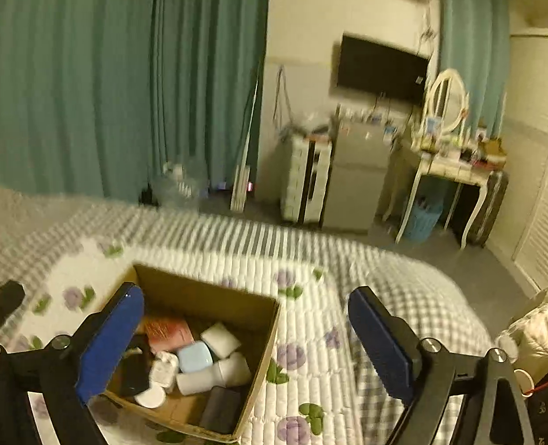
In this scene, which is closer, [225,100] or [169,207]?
[169,207]

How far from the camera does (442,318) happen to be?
0.344 meters

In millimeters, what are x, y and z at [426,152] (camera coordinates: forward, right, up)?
(1666, 1084, 469)

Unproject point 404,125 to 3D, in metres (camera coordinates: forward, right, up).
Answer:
(1.937, 1.072, 0.767)

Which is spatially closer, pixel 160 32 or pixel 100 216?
pixel 100 216

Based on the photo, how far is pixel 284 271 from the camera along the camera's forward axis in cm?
51.9

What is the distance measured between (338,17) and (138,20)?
1518mm

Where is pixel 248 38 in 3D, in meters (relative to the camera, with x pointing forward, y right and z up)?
(1.775, -0.165, 1.426)

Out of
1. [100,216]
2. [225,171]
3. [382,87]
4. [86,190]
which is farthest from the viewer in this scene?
[225,171]

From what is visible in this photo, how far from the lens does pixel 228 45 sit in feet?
5.930

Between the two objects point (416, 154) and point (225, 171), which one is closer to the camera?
point (416, 154)

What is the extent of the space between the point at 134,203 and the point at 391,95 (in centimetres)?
218.8

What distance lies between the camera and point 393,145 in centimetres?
196.6

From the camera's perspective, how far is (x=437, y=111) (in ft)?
5.918

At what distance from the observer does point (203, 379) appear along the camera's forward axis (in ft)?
1.016

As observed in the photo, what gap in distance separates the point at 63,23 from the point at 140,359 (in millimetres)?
1512

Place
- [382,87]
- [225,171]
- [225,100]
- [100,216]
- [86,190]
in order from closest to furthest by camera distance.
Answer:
1. [100,216]
2. [86,190]
3. [382,87]
4. [225,100]
5. [225,171]

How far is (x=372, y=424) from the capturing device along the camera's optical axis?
0.837ft

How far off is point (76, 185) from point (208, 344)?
1.362 m

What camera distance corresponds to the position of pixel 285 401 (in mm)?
315

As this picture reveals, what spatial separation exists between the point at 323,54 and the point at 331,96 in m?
0.338

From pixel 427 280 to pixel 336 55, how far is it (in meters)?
1.873

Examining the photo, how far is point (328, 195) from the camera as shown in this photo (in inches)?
73.84
